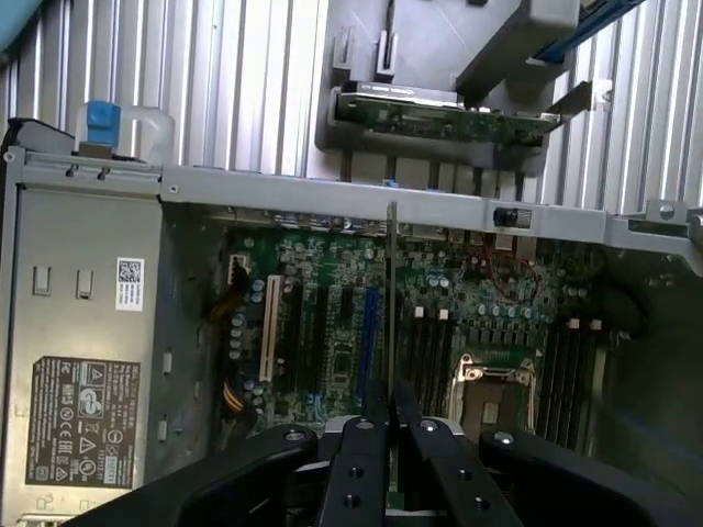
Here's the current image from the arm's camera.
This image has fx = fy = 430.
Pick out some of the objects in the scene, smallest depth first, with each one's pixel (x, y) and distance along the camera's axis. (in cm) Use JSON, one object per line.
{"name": "blue plastic clip", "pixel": [103, 118], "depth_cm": 20.7}
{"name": "open metal computer case", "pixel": [156, 318], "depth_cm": 21.6}
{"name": "green motherboard", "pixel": [476, 314], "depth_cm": 37.6}

